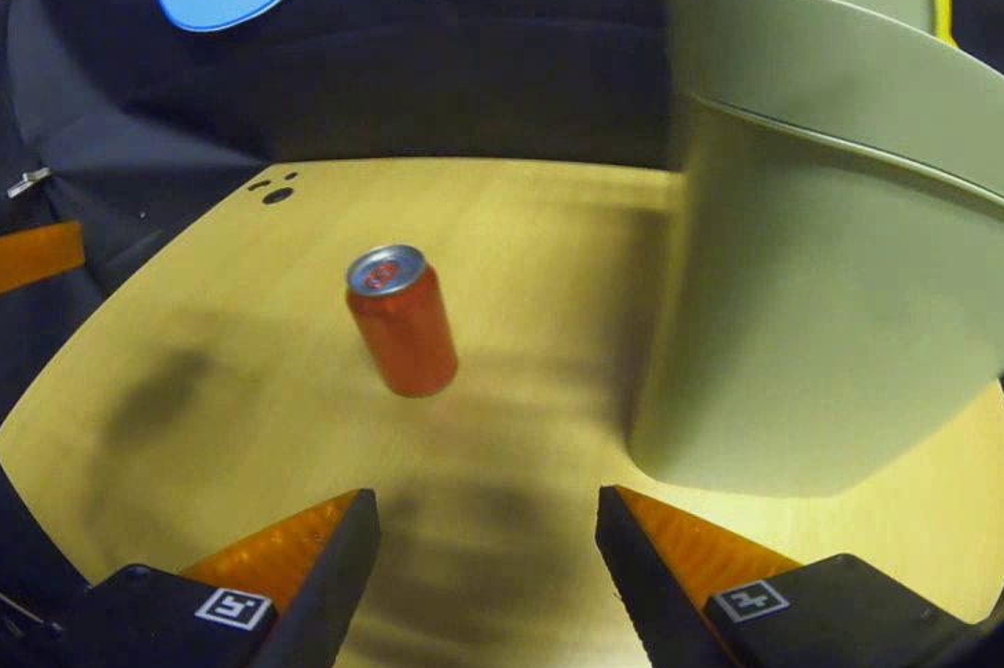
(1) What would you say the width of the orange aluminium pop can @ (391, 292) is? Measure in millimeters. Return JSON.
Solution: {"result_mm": 56}
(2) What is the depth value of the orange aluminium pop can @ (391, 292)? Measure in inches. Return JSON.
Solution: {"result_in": 10.2}
